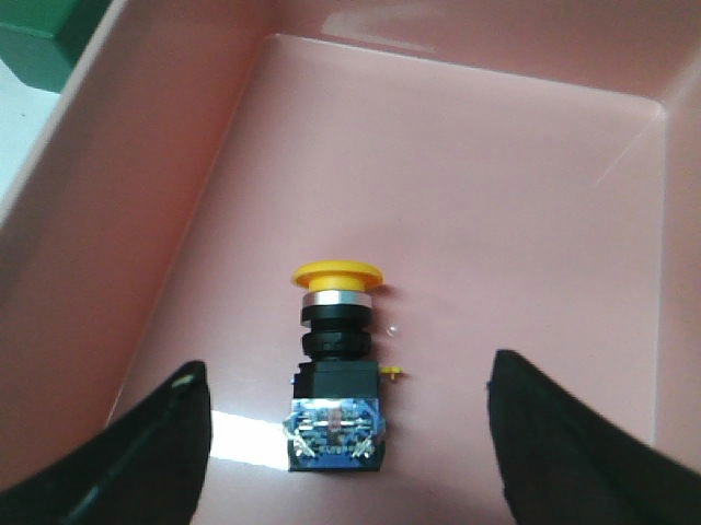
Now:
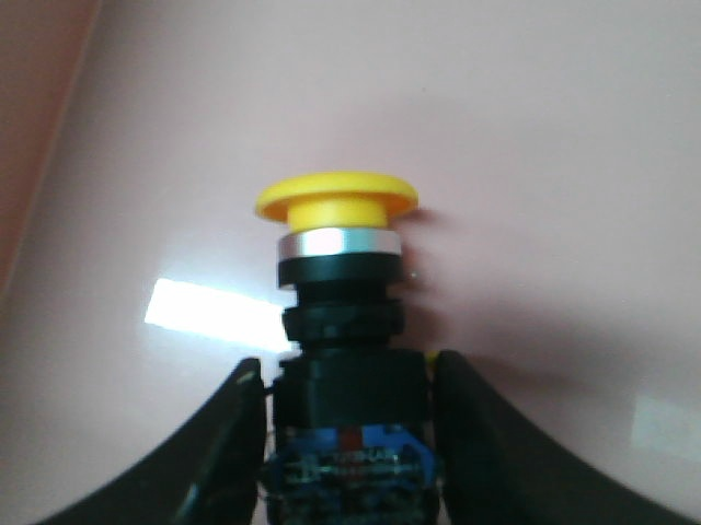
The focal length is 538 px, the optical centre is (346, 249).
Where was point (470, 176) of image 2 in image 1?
[418, 264]
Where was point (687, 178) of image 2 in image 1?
[550, 266]
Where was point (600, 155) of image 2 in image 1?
[497, 252]
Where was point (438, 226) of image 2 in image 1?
[399, 295]
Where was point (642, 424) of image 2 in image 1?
hidden
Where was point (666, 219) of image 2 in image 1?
[538, 290]
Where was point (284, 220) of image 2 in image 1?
[307, 286]
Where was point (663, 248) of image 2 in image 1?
[537, 308]
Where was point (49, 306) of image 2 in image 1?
[157, 344]
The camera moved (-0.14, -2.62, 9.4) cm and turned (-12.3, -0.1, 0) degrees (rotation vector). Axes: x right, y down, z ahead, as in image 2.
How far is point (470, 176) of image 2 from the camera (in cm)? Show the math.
Match in image 1: (418, 264)
Lens distortion: small
Without the rotation = (418, 264) rotated by (12.3, 0.1, 0) degrees = (420, 147)
Disparity in x = 420 − 470 = -50 px
Pixels from centre = 420 − 346 = 74 px
Depth = (focal length × move right − pixels from centre × move ahead) / disparity = (538 × (-0.14) − 74 × 9.4) / (-50) = (-75.32 − 695.6) / (-50) = -770.92 / (-50) = 15.4 cm
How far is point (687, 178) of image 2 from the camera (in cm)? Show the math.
Match in image 1: (550, 266)
Lens distortion: small
Without the rotation = (550, 266) rotated by (12.3, 0.1, 0) degrees = (554, 149)
Disparity in x = 554 − 687 = -133 px
Pixels from centre = 554 − 346 = 208 px
Depth = (focal length × move right − pixels from centre × move ahead) / disparity = (538 × (-0.14) − 208 × 9.4) / (-133) = (-75.32 − 1955.2) / (-133) = -2030.52 / (-133) = 15.3 cm
